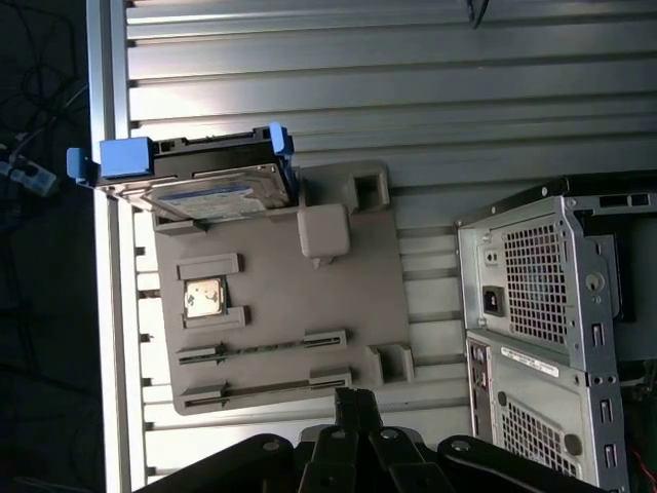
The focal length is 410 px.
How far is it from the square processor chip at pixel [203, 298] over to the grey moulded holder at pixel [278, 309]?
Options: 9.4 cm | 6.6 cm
6.6 cm
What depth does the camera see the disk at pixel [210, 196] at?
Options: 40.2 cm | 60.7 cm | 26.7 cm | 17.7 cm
26.7 cm
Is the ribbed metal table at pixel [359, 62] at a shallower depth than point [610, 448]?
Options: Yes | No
No
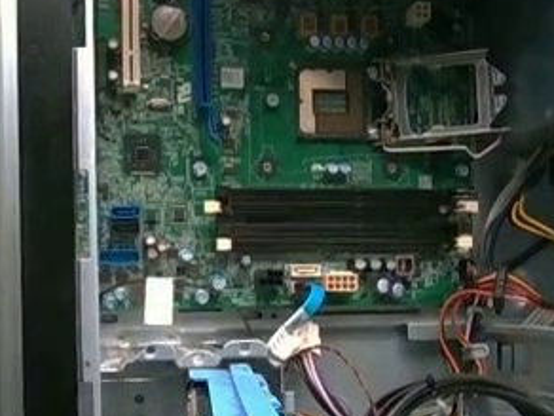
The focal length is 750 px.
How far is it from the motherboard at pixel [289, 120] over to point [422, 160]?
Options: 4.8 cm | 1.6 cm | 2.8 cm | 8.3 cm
8.3 cm
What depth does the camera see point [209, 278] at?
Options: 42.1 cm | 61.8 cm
42.1 cm
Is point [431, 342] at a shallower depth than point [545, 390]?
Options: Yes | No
No
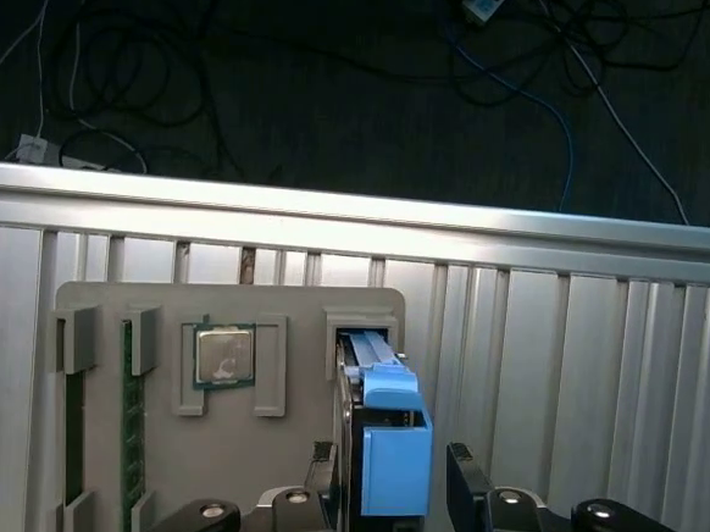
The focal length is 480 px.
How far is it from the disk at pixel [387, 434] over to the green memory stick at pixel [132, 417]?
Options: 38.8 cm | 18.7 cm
18.7 cm
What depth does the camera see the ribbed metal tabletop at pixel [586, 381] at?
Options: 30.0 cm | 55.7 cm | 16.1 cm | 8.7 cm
30.0 cm
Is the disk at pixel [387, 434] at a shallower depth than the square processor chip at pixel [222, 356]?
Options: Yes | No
Yes
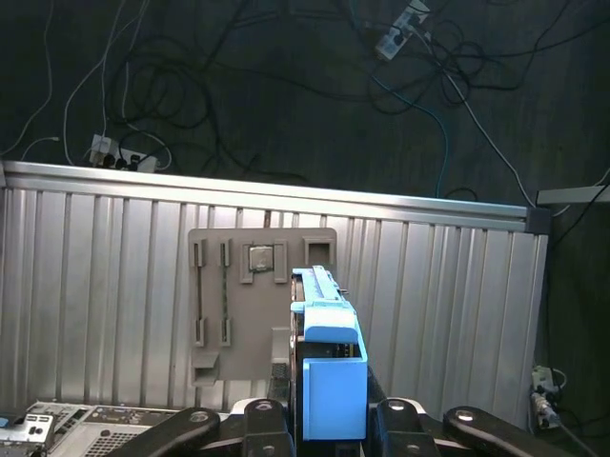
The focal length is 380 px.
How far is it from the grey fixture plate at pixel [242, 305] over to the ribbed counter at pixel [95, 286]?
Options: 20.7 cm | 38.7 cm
20.7 cm
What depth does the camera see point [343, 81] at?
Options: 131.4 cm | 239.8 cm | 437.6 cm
131.4 cm
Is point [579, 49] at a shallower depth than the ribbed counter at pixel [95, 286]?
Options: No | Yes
No
